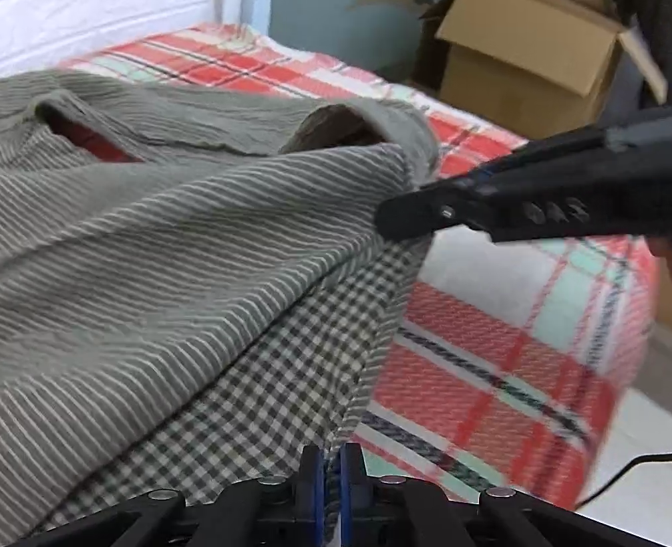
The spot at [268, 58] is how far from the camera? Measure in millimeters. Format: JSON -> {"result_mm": 479}
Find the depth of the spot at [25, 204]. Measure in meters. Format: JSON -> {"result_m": 0.243}
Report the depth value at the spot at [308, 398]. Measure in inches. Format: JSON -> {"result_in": 6.7}
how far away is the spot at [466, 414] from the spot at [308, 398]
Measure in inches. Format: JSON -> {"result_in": 2.6}
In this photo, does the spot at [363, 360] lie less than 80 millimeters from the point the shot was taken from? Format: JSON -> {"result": false}
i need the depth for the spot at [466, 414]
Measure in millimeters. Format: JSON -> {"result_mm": 190}
